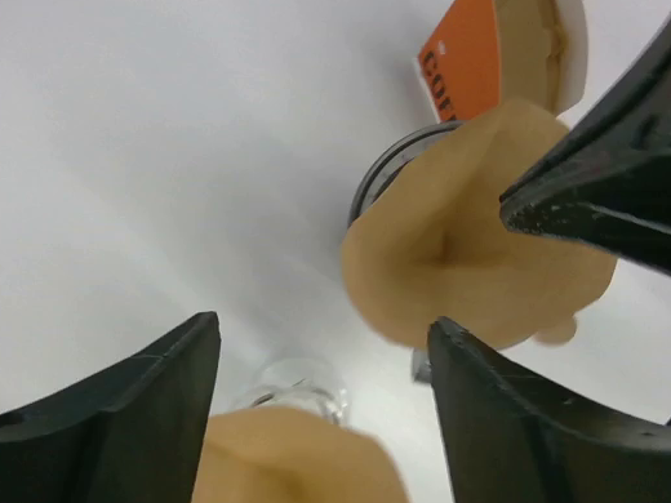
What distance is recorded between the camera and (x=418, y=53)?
431 millimetres

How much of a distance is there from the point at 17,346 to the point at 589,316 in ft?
1.630

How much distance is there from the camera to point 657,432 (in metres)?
0.069

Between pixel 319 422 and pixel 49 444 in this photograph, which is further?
pixel 319 422

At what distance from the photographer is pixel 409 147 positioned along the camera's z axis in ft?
0.765

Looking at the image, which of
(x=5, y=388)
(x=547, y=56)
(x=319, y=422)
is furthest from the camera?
(x=5, y=388)

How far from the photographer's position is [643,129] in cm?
11.7

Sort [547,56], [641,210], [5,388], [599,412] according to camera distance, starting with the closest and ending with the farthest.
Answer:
[599,412] < [641,210] < [547,56] < [5,388]

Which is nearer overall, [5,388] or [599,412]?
[599,412]

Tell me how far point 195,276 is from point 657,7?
463mm

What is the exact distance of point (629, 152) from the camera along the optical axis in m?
0.120

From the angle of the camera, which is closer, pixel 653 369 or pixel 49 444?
pixel 49 444

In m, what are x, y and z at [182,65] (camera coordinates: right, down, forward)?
(-0.134, -0.164, 0.440)

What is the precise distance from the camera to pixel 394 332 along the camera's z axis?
0.211 meters

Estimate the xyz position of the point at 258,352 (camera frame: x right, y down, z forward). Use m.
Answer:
(-0.066, 0.087, 0.430)

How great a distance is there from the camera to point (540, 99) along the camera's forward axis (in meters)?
0.370

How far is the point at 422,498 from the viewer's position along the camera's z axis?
426mm

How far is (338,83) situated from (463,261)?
9.62 inches

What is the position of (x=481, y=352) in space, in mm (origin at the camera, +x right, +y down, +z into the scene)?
(32, 22, 112)

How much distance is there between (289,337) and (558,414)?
1.193 ft

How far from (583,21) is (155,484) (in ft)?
1.189

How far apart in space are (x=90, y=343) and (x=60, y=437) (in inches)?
16.20

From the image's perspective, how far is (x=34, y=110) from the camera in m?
0.437
